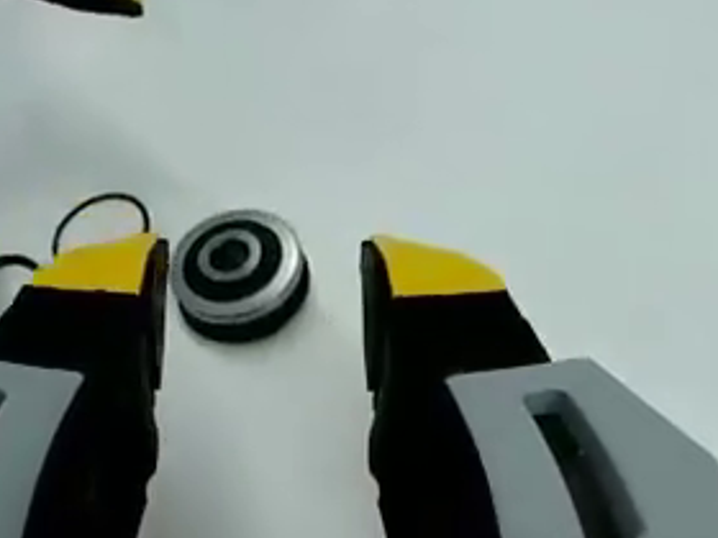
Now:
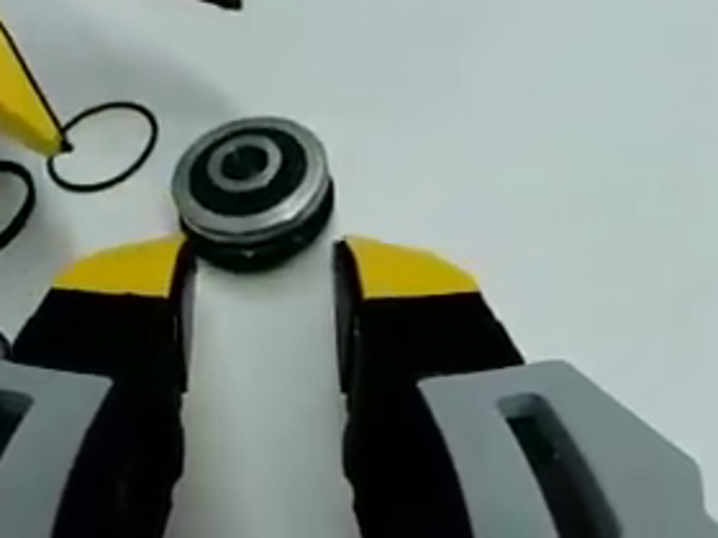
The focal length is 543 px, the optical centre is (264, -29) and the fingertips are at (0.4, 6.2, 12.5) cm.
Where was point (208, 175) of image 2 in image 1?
[199, 266]
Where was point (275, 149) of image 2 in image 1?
[255, 241]
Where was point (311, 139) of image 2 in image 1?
[285, 227]
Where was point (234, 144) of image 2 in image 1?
[220, 238]
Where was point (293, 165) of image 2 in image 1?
[271, 255]
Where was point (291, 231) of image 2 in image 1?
[274, 310]
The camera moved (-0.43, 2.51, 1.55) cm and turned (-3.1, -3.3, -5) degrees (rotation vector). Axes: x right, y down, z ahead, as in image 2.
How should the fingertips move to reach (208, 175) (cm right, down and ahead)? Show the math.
Match in image 1: (199, 266)
Lens distortion: too large to triangulate
Depth by eye ≈ 13.3 cm
Right of the camera ≈ -1.4 cm
Down from the camera ≈ 5.3 cm
From the fingertips = (right, down, depth) - fingertips = (-1.4, 5.3, 13.3) - (0.4, 6.2, 12.5) = (-1.8, -0.9, 0.8) cm
Would closing now pinch that exact spot? maybe
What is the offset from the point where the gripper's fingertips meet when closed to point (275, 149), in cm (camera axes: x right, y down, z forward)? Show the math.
Match in image 1: (255, 241)
Lens distortion: too large to triangulate
Depth by eye ≈ 13.5 cm
Right of the camera ≈ 0.3 cm
Down from the camera ≈ 4.6 cm
From the fingertips = (right, down, depth) - fingertips = (0.3, 4.6, 13.5) - (0.4, 6.2, 12.5) = (-0.1, -1.6, 1.0) cm
Would closing now pinch that exact spot? maybe
